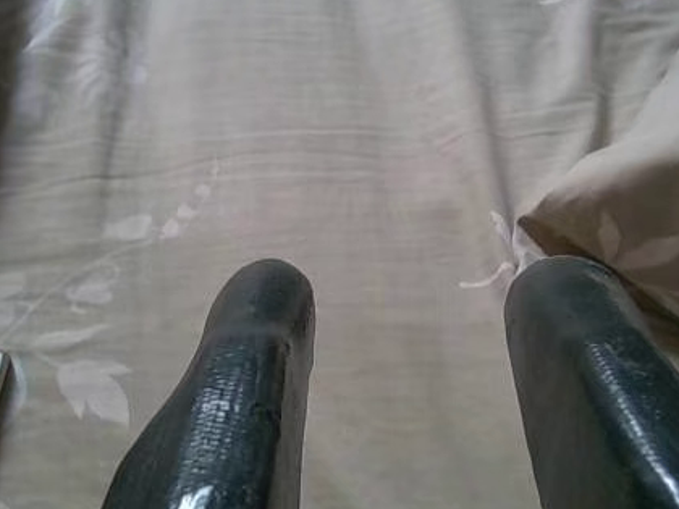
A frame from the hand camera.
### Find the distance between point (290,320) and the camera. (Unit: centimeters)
8.2 cm

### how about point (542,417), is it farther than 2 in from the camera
yes

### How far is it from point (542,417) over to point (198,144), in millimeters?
225 mm

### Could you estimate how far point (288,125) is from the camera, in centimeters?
28.5 cm

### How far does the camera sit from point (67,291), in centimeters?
24.2 cm

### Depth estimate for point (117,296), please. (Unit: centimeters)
24.2 cm

